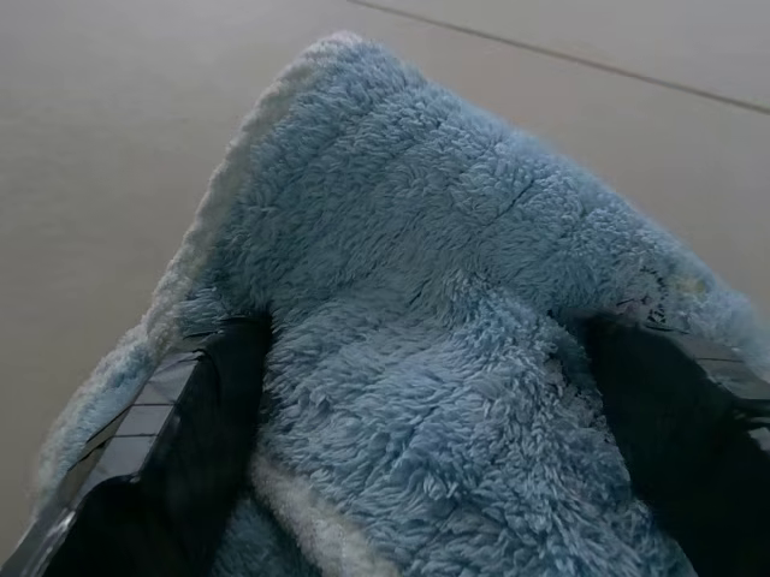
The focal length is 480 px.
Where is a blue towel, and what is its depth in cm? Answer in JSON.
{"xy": [418, 245], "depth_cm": 9.4}
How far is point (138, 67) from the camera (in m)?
0.161
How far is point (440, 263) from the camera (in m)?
0.093
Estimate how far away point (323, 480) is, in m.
0.073
